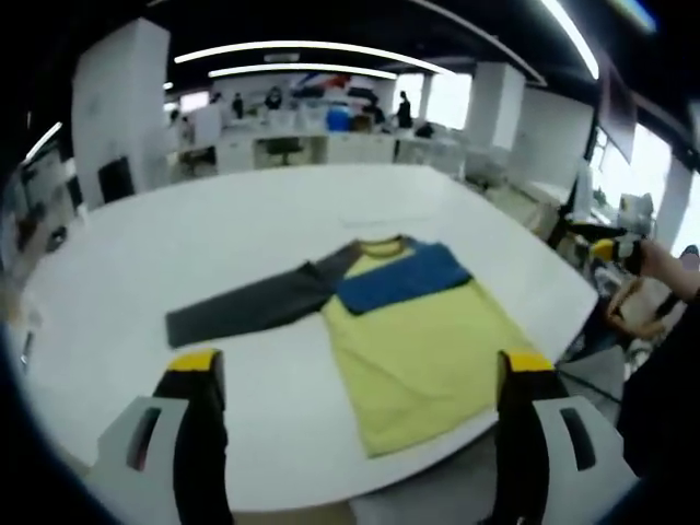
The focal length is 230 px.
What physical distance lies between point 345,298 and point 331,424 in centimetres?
22.6

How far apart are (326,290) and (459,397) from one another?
299 mm

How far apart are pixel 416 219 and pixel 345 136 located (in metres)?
1.944

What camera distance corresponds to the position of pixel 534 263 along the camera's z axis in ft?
1.950

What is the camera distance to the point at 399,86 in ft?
16.478

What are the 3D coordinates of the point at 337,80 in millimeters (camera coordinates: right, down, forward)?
(-561, -4501, 4741)

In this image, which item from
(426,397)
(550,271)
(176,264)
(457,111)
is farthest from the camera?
(457,111)

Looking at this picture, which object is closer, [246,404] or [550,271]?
[246,404]

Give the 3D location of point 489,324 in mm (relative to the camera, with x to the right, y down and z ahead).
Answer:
(256, 136, 393)

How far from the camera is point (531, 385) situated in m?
0.063

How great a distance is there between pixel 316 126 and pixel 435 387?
2583mm

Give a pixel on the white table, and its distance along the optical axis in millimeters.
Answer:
(196, 234), 533 millimeters

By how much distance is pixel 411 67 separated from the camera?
4.460 metres

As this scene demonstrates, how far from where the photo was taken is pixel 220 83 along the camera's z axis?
3.925m

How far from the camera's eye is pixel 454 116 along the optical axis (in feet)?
13.752

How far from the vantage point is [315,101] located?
15.977ft

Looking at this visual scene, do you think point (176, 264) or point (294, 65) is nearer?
point (176, 264)

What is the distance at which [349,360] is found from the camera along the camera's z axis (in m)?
0.322
